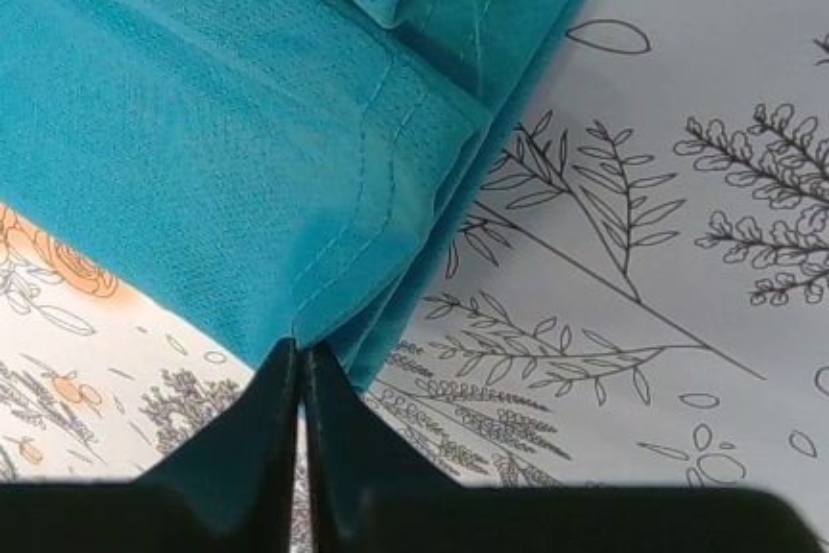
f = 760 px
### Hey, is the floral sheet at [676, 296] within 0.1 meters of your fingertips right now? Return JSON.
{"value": true}

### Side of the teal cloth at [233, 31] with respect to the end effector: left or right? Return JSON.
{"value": "left"}

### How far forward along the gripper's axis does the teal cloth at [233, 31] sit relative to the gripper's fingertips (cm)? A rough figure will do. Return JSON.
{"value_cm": 2}

